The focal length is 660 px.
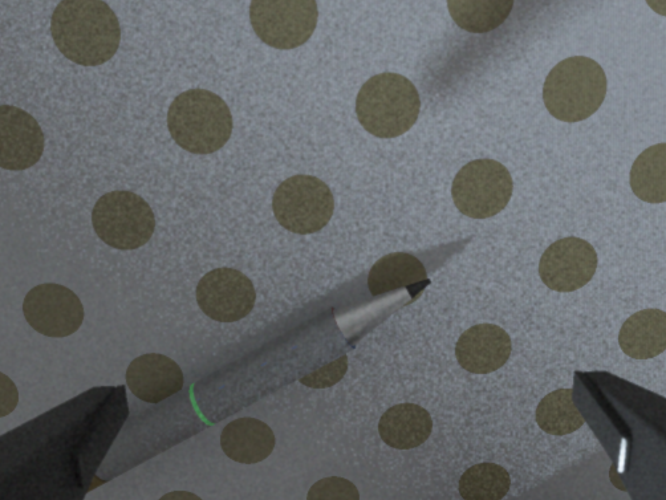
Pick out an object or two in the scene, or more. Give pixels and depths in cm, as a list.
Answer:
- marker [248,379]: 19.5 cm

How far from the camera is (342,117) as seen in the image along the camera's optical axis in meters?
0.184

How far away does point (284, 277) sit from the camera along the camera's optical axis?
199 mm

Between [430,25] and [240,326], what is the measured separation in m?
0.103

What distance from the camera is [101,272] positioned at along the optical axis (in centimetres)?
19.7

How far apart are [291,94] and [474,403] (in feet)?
0.374

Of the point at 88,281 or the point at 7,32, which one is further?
the point at 88,281

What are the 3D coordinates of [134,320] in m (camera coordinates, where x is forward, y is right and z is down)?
(0.202, -0.060, 0.021)

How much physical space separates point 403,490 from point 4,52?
181mm

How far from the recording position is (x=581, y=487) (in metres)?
0.228

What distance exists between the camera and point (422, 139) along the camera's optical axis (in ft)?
0.613

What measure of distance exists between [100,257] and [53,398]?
5.1cm

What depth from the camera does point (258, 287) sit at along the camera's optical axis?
20.0cm

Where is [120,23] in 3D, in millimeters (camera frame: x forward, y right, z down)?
(175, -56, -59)

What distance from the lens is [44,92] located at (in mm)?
180

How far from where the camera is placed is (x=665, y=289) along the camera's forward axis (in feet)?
0.670
